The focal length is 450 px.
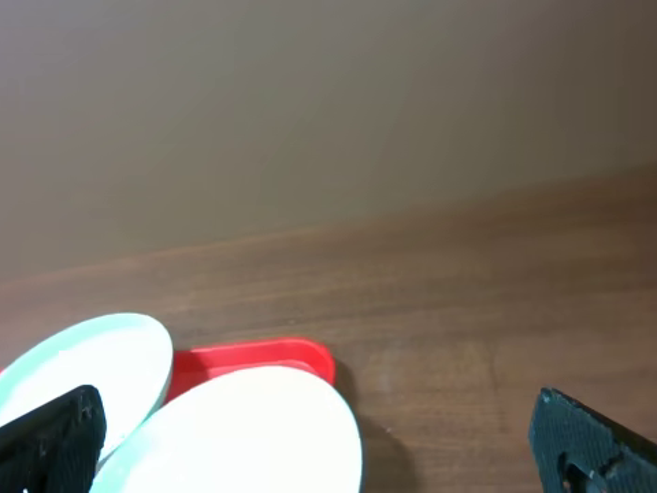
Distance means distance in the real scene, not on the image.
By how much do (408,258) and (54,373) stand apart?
1.223 ft

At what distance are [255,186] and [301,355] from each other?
0.307 m

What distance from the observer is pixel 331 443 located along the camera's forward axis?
27.4cm

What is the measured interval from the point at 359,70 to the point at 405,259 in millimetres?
235

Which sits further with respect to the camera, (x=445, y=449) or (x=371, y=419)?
(x=371, y=419)

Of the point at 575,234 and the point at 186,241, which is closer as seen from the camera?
the point at 575,234

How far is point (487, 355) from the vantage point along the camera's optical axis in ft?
1.116

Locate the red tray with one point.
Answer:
(281, 359)

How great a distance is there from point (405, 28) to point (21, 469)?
54.0cm

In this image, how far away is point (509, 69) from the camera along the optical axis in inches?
20.39

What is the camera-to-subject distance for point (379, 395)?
328 mm

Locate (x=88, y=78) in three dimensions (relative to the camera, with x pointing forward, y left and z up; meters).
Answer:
(0.561, 0.310, 0.217)

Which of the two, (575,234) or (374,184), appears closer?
(575,234)

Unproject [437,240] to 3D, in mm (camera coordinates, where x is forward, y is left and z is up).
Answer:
(512, -124, 7)

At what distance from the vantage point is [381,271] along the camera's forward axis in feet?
1.578

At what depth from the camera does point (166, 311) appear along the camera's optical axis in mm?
503

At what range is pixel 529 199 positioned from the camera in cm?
55.3

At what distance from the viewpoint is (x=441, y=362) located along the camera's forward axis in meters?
0.344
